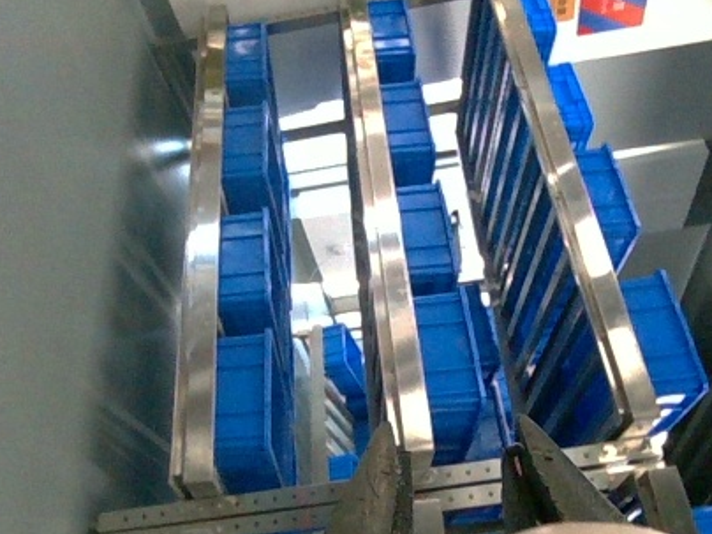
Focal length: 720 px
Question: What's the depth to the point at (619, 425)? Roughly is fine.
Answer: ~1.6 metres

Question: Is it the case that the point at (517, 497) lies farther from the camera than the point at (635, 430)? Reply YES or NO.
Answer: NO

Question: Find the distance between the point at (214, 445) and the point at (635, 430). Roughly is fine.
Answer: ~1.0 metres

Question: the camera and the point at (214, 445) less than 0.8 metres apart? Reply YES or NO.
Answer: NO

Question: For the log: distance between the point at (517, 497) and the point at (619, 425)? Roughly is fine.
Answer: ~1.7 metres

